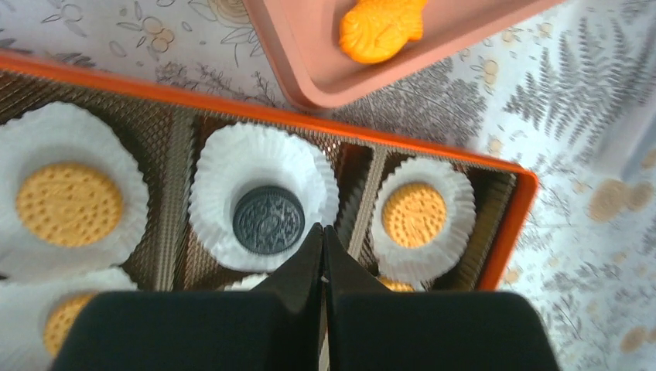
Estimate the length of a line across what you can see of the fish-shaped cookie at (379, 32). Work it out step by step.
Real size ≈ 4.7 cm
Endpoints: (339, 32), (422, 32)
Apparent size = 422 − 339 = 83 px
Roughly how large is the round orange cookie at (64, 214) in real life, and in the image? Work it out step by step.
Real size ≈ 4.9 cm
Endpoints: (50, 243), (88, 167)
Apparent size = √((88 − 50)² + (243 − 167)²) = 85 px
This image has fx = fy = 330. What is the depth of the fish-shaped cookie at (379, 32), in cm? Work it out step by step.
Distance = focal length × real size / apparent size = 330 × 4.7 / 83 = 18.7 cm
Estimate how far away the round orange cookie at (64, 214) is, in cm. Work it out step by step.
Distance = focal length × real size / apparent size = 330 × 4.9 / 85 = 19.0 cm
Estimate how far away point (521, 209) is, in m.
0.215
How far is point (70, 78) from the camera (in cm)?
13.8
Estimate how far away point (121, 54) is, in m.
0.179
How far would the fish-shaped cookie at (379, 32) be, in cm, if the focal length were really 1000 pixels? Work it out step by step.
Distance = focal length × real size / apparent size = 1000 × 4.7 / 83 = 56.6 cm
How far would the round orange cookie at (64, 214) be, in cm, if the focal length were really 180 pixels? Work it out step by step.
Distance = focal length × real size / apparent size = 180 × 4.9 / 85 = 10.4 cm
